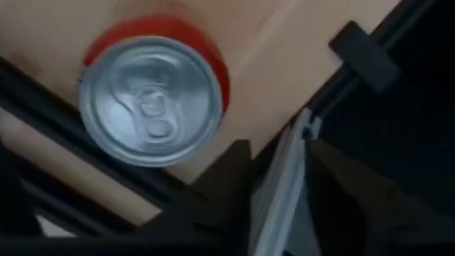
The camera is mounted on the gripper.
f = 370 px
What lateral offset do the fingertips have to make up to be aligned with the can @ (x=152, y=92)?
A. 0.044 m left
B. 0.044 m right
A
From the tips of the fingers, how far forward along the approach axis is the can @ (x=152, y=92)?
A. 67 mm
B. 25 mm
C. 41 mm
C
